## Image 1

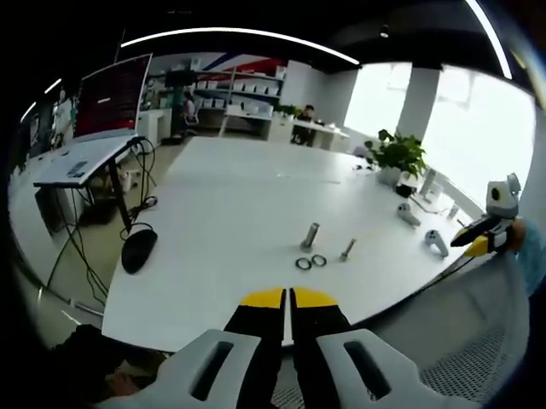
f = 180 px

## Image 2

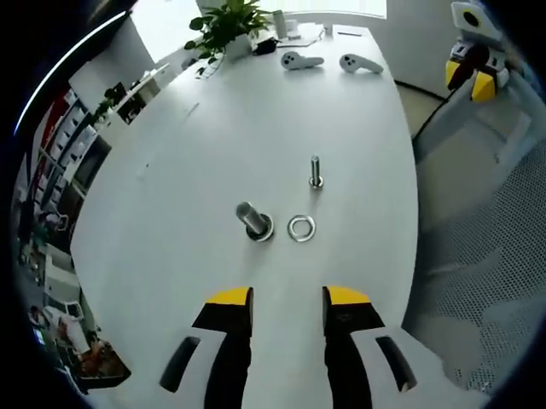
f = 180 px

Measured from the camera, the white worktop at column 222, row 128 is 358 mm away.
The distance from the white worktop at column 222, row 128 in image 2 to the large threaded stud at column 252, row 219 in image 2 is 276 mm.
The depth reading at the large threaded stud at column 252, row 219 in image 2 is 186 mm.
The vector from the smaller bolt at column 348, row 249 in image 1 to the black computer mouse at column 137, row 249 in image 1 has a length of 439 mm.
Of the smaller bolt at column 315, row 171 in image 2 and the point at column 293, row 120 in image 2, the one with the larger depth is the point at column 293, row 120 in image 2.
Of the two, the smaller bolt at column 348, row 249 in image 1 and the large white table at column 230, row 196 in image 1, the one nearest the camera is the smaller bolt.
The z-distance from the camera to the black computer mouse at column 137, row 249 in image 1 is 254 mm.
